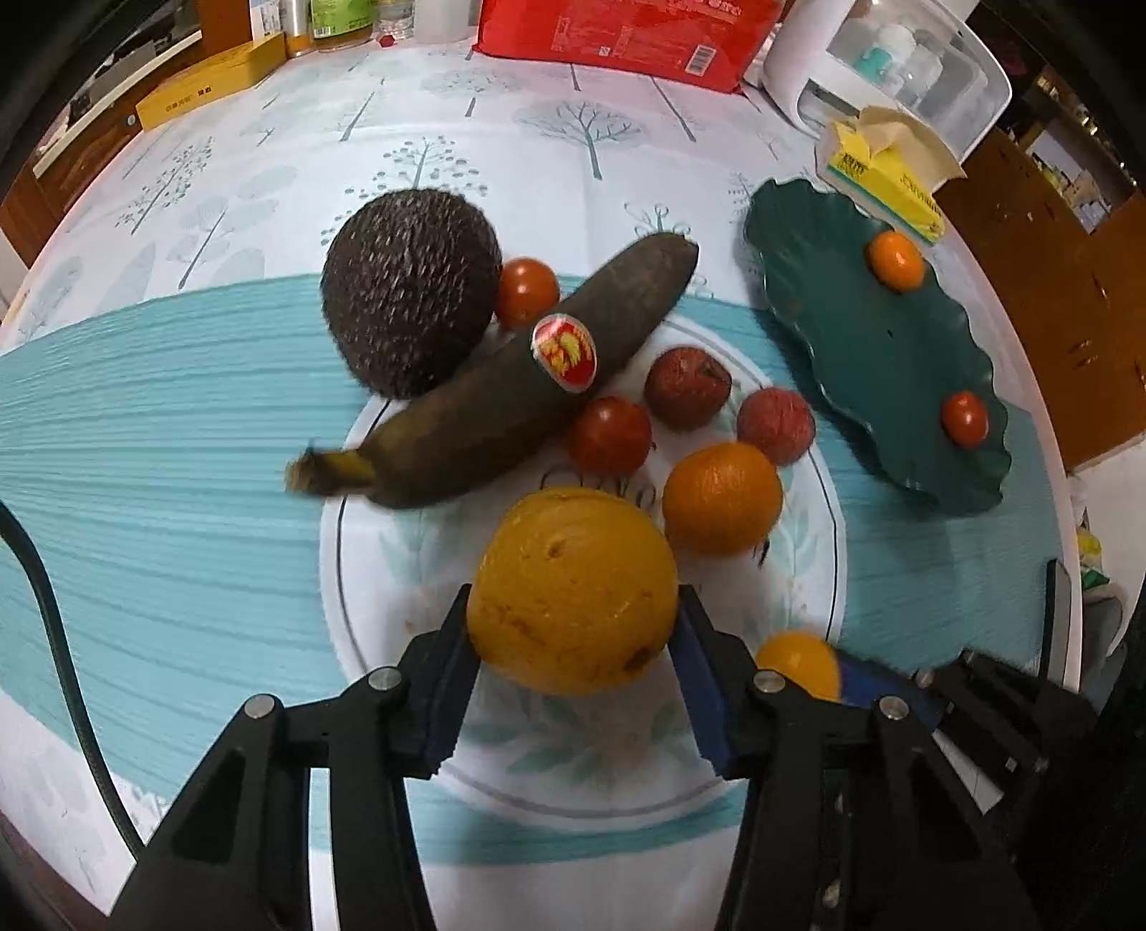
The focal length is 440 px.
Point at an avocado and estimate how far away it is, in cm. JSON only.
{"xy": [412, 269], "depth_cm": 10.5}
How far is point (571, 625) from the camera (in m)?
0.089
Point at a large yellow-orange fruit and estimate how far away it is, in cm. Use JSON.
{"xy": [571, 609], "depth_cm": 8.9}
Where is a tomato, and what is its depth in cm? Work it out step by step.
Pixel: (610, 437)
Endpoints: (605, 474), (615, 396)
Size in pixels = sqrt((615 - 605)^2 + (474 - 396)^2) = 79 px
Physical size ≈ 2.4 cm
Distance = focal length * physical size / size in pixels = 440 * 2.4 / 79 = 13.4 cm
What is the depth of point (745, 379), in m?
0.178
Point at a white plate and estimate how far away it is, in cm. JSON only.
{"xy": [614, 758], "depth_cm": 12.4}
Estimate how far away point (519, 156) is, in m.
0.202
